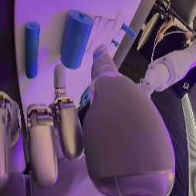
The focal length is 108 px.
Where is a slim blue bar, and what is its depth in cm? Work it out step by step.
Location: (32, 47)
Opposite edges: (30, 77), (32, 22)
Span in the image = √((32 − 30)² + (77 − 22)²) = 55 px
Real span ≈ 4.7 cm
Depth = focal length × real span / span in the image = 108 × 4.7 / 55 = 9.2 cm
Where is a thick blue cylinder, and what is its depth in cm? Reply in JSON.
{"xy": [76, 38], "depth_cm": 12.2}
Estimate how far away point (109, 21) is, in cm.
17.6
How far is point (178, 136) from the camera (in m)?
1.434
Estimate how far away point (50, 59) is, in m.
0.149
